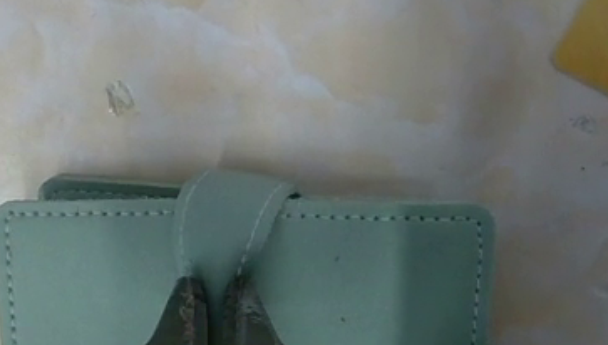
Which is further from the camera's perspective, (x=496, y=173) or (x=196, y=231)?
(x=496, y=173)

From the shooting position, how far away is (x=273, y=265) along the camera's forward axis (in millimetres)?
148

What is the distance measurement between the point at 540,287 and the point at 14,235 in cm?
11.9

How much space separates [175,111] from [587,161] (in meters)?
0.093

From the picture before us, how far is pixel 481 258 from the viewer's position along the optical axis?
0.152 metres

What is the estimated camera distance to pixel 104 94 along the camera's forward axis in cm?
16.4

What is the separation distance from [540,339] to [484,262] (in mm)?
35

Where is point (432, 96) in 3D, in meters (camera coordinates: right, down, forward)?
(0.028, -0.017, 0.165)

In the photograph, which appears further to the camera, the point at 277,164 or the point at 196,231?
the point at 277,164

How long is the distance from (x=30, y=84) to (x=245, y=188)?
0.058 metres

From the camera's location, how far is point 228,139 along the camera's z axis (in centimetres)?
16.6

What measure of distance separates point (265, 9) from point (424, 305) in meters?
0.072

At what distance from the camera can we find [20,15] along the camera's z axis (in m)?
0.161

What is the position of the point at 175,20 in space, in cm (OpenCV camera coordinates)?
(-2.9, -3.4, 16.2)

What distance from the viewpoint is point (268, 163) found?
167 millimetres

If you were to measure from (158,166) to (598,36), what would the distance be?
3.95 inches

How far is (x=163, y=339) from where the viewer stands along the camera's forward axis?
107 mm

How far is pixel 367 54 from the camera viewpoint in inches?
6.44

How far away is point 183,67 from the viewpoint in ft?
0.536

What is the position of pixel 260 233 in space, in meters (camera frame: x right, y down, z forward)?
(-0.009, 0.012, 0.145)
